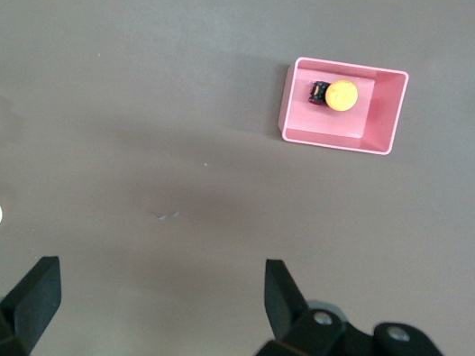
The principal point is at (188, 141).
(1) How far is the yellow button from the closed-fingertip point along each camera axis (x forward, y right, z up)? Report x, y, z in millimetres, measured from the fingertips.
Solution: (267, 200, 117)
